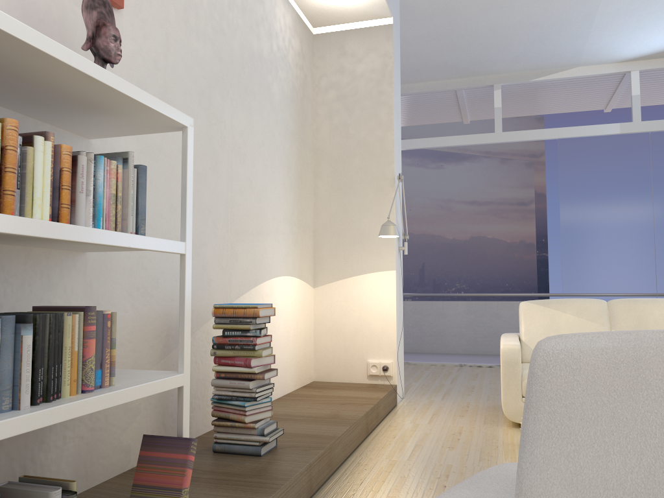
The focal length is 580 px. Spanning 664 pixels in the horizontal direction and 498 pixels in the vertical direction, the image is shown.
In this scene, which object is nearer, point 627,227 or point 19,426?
point 19,426

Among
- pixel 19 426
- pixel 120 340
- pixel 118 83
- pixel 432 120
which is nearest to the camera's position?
pixel 19 426

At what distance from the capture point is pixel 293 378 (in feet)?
14.4

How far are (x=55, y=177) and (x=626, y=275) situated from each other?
6.51 metres

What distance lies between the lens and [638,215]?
660cm

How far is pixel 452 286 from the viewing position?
12.6 m

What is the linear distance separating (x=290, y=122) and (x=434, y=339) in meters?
4.76

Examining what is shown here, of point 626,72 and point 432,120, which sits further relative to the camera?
point 432,120

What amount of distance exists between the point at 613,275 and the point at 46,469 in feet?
20.6

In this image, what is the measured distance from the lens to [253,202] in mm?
3744

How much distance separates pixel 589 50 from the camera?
21.0 feet

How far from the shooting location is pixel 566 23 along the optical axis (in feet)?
18.8

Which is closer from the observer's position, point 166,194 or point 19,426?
point 19,426

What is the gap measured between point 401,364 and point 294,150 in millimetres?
1997

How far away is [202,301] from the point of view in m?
3.08

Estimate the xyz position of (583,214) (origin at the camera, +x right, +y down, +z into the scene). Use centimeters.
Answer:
(296, -41, 676)

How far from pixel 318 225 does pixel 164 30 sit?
241 centimetres

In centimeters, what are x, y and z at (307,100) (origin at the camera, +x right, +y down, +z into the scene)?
(-21, -126, 487)

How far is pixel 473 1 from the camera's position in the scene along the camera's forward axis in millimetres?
5306

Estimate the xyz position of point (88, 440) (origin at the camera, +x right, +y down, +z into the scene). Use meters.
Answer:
(-0.94, 0.74, 2.21)

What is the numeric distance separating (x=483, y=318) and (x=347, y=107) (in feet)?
14.1

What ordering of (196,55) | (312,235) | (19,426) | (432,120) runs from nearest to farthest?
(19,426) → (196,55) → (312,235) → (432,120)

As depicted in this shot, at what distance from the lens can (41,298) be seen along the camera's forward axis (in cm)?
200
